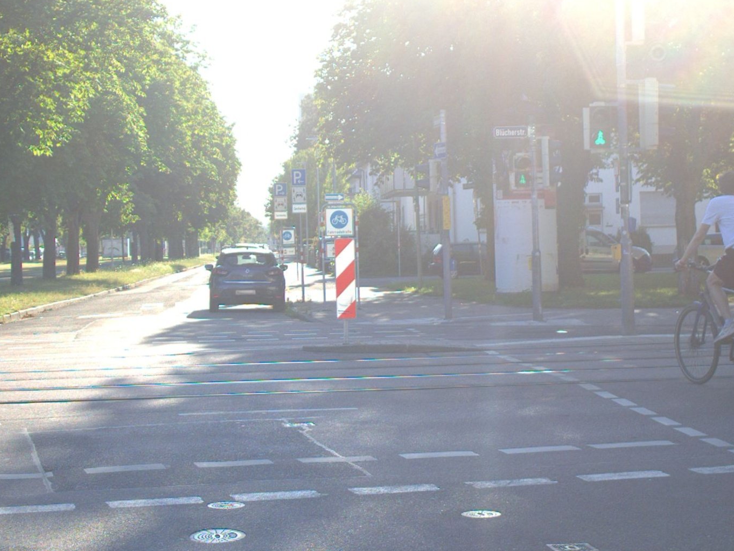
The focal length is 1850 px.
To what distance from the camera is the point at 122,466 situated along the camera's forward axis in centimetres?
1203

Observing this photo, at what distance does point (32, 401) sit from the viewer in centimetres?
1647

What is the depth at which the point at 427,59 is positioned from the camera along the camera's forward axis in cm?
4338

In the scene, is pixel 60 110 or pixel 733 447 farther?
pixel 60 110

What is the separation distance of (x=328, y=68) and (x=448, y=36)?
36.9ft

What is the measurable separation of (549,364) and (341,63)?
35.0 meters

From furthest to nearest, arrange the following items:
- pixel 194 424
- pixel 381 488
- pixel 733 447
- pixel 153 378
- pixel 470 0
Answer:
1. pixel 470 0
2. pixel 153 378
3. pixel 194 424
4. pixel 733 447
5. pixel 381 488

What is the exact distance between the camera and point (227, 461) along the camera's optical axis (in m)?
12.3

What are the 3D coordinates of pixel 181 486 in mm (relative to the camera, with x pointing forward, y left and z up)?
(11181, 1125, -1270)

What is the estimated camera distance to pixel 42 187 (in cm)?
7115

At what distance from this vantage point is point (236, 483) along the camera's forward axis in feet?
36.9

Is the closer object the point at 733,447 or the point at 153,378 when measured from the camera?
the point at 733,447

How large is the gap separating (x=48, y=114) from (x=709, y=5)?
84.8 ft

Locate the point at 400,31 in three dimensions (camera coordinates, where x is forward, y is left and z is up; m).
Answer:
(44.65, -0.82, 5.86)

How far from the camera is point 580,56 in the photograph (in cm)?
3607

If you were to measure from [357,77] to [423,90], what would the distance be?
196cm

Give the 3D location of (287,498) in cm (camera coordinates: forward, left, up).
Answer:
(1058, 46, -127)

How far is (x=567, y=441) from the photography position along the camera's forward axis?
1299 centimetres

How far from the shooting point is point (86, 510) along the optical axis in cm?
1034

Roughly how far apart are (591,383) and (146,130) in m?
54.1

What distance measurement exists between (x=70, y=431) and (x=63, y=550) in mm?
5015

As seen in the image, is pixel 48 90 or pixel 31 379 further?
pixel 48 90

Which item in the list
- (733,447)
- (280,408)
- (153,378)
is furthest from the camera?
(153,378)
